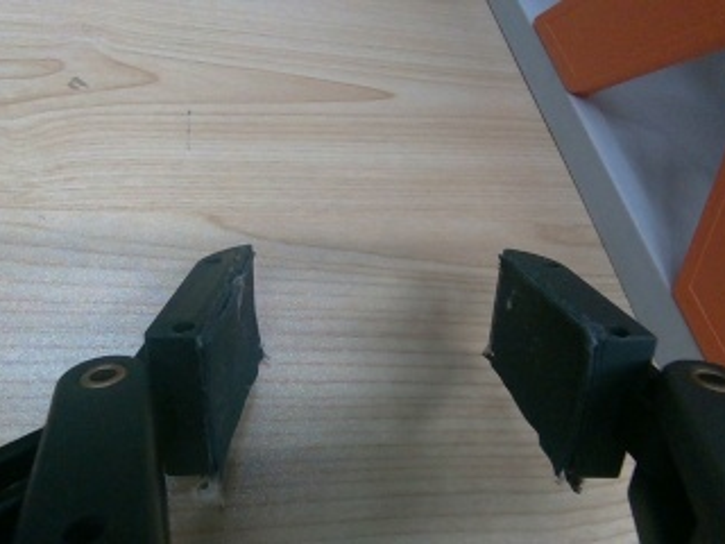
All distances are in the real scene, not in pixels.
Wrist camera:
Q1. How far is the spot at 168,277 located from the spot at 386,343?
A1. roughly 5.3 cm

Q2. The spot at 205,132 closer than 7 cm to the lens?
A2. no

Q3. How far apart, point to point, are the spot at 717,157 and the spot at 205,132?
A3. roughly 16.0 cm

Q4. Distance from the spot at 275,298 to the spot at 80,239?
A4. roughly 4.7 cm

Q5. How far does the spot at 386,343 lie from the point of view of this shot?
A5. roughly 11.5 cm

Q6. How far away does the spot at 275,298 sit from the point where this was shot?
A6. roughly 11.5 cm

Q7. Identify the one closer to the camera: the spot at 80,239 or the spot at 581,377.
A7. the spot at 581,377

